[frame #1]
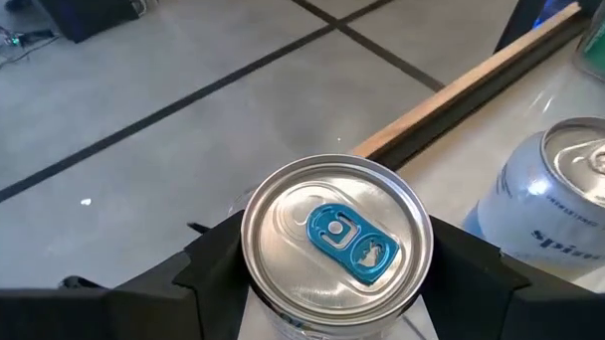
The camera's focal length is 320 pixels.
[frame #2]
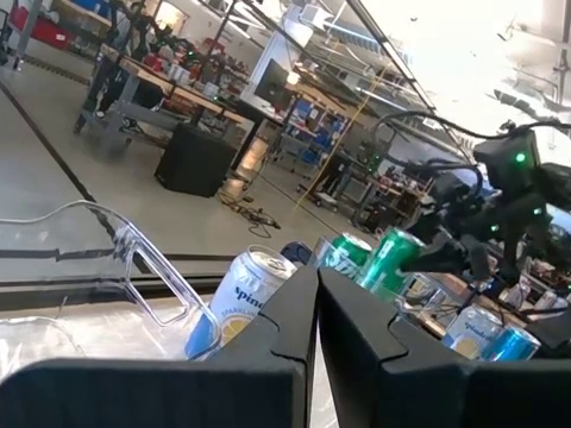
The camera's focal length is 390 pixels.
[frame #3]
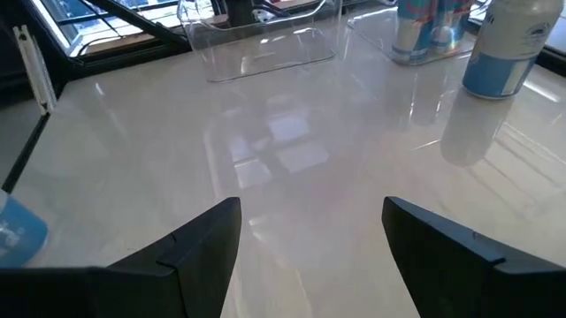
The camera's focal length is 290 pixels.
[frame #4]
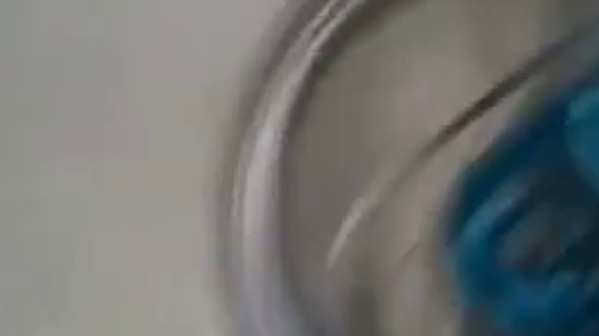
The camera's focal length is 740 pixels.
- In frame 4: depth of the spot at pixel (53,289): 22.5 cm
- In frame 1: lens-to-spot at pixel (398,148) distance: 29.2 cm
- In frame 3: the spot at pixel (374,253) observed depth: 24.7 cm
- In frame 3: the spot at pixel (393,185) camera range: 29.5 cm
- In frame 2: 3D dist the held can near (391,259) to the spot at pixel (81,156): 334.9 cm
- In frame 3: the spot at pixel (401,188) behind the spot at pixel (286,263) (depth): 4.1 cm
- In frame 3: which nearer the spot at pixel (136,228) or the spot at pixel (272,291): The spot at pixel (272,291)
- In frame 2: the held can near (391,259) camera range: 53.8 cm
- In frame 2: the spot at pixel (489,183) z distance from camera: 52.4 cm
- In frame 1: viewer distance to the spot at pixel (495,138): 29.8 cm
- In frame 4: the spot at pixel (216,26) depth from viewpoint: 20.5 cm
